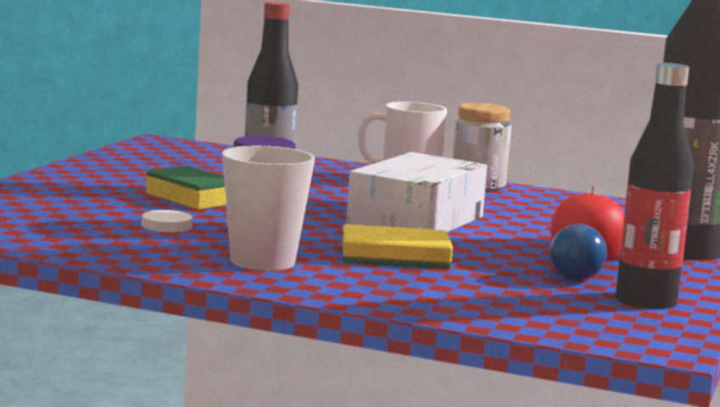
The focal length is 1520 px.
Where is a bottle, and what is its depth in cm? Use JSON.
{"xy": [657, 199], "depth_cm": 143.2}
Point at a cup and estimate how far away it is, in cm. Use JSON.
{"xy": [266, 203], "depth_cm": 147.4}
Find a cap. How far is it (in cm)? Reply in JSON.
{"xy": [166, 220], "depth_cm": 162.2}
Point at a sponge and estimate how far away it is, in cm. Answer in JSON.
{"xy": [187, 186], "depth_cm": 173.2}
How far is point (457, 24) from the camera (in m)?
2.180
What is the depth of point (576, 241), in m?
1.512
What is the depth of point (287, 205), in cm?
148.2
